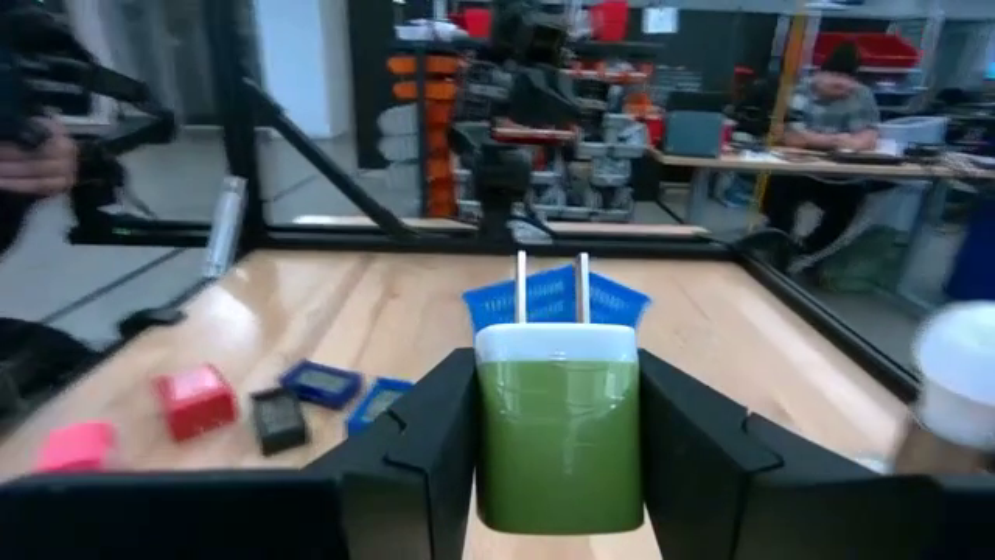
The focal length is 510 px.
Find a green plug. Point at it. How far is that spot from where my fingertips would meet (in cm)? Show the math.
Where the fingertips would meet: at (549, 369), depth ~ 10.9 cm
Green plug: at (557, 436), depth ~ 8.4 cm
Ahead = object depth - fingertip depth = 8.4 - 10.9 = -2.5 cm
Right of the fingertips ~ -0.1 cm
Down from the fingertips ~ 0.7 cm
Distance = sqrt(ahead**2 + right**2 + down**2) = sqrt((-2.5)**2 + (-0.1)**2 + 0.7**2) = 2.6 cm
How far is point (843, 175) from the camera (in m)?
2.08
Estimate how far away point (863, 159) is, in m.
2.19
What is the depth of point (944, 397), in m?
0.27
